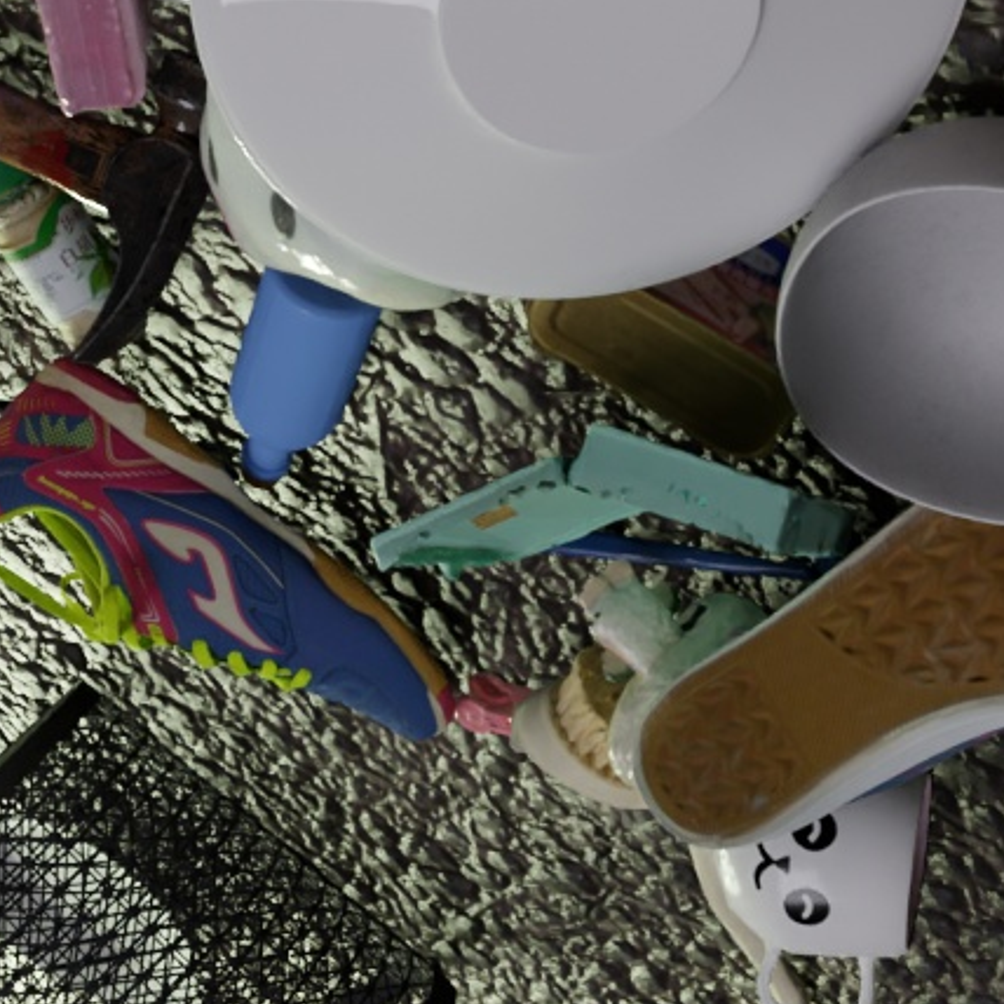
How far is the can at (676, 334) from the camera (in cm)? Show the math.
Edge pixels: (526, 327), (774, 327)
Real span ~ 8.4 cm
Apparent span = 774 - 526 = 248 px
Focal length ~ 2150 px
Distance from the camera = focal length * real span / apparent span = 2150 * 8.4 / 248 = 72.8 cm
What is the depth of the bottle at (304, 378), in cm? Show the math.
Edge pixels: (325, 285), (252, 482)
Real span ~ 8.3 cm
Apparent span = sqrt((325 - 252)**2 + (482 - 285)**2) = 210 px
Distance from the camera = focal length * real span / apparent span = 2150 * 8.3 / 210 = 85.0 cm
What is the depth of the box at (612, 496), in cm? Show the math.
Edge pixels: (369, 542), (851, 523)
Real span ~ 16.2 cm
Apparent span = sqrt((851 - 369)**2 + (542 - 523)**2) = 482 px
Distance from the camera = focal length * real span / apparent span = 2150 * 16.2 / 482 = 72.3 cm
